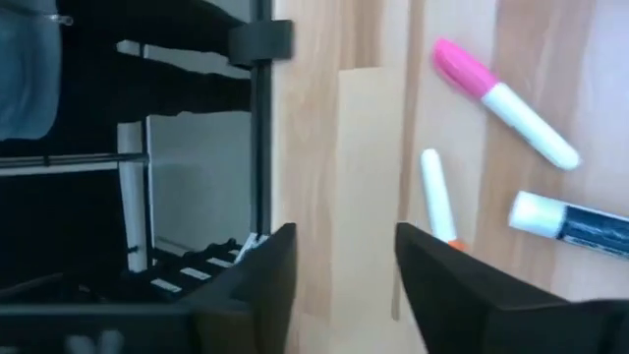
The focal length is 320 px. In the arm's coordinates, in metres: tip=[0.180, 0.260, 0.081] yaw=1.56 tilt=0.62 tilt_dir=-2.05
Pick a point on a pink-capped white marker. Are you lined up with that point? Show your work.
Pink-capped white marker: at (506, 103)
Going straight down, the gripper lands at: (417, 197)
Gap right in the picture: about 0.043 m
Gap up in the picture: about 0.049 m
Picture right, in the arm's axes = (cos(yaw), sin(yaw)) = (cos(1.56), sin(1.56)) = (0.011, 1.000)
Picture up, in the arm's axes = (-sin(yaw), cos(yaw)) = (-1.000, 0.011)
Move = gap right * picture right + gap up * picture up = 0.043 * (0.011, 1.000) + 0.049 * (-1.000, 0.011) = (-0.049, 0.044) m
New position = tip + move = (0.180, 0.260) + (-0.049, 0.044) = (0.131, 0.304) m
Distance to move = sqrt((-0.049)^2 + 0.044^2) = 0.066 m
Lined up (within 0.02 m)? 0.066 >= 0.02, so no
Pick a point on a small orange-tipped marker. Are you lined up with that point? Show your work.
Small orange-tipped marker: at (438, 197)
Going straight down, the gripper lands at: (417, 197)
Gap right in the picture: about 0.013 m
Gap up in the picture: about 0.001 m
Picture right, in the arm's axes = (cos(yaw), sin(yaw)) = (cos(1.56), sin(1.56)) = (0.011, 1.000)
Picture up, in the arm's axes = (-sin(yaw), cos(yaw)) = (-1.000, 0.011)
Move = gap right * picture right + gap up * picture up = 0.013 * (0.011, 1.000) + 0.001 * (-1.000, 0.011) = (-0.001, 0.013) m
New position = tip + move = (0.180, 0.260) + (-0.001, 0.013) = (0.179, 0.273) m
Distance to move = sqrt((-0.001)^2 + 0.013^2) = 0.013 m
Lined up (within 0.02 m)? 0.013 < 0.02, so yes
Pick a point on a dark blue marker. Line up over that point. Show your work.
Dark blue marker: at (576, 225)
Going straight down, the gripper lands at: (417, 197)
Gap right in the picture: about 0.072 m
Gap up in the picture: about -0.004 m
Picture right, in the arm's axes = (cos(yaw), sin(yaw)) = (cos(1.56), sin(1.56)) = (0.011, 1.000)
Picture up, in the arm's axes = (-sin(yaw), cos(yaw)) = (-1.000, 0.011)
Move = gap right * picture right + gap up * picture up = 0.072 * (0.011, 1.000) + (-0.004) * (-1.000, 0.011) = (0.005, 0.072) m
New position = tip + move = (0.180, 0.260) + (0.005, 0.072) = (0.185, 0.332) m
Distance to move = sqrt(0.005^2 + 0.072^2) = 0.072 m
Lined up to begin with (within 0.02 m)? 0.072 >= 0.02, so no
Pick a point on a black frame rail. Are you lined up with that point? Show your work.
Black frame rail: at (261, 147)
Going straight down, the gripper lands at: (417, 197)
Gap right in the picture: about -0.115 m
Gap up in the picture: about 0.028 m
Picture right, in the arm's axes = (cos(yaw), sin(yaw)) = (cos(1.56), sin(1.56)) = (0.011, 1.000)
Picture up, in the arm's axes = (-sin(yaw), cos(yaw)) = (-1.000, 0.011)
Move = gap right * picture right + gap up * picture up = -0.115 * (0.011, 1.000) + 0.028 * (-1.000, 0.011) = (-0.029, -0.115) m
New position = tip + move = (0.180, 0.260) + (-0.029, -0.115) = (0.151, 0.145) m
Distance to move = sqrt((-0.029)^2 + (-0.115)^2) = 0.119 m
Lined up (within 0.02 m)? 0.119 >= 0.02, so no
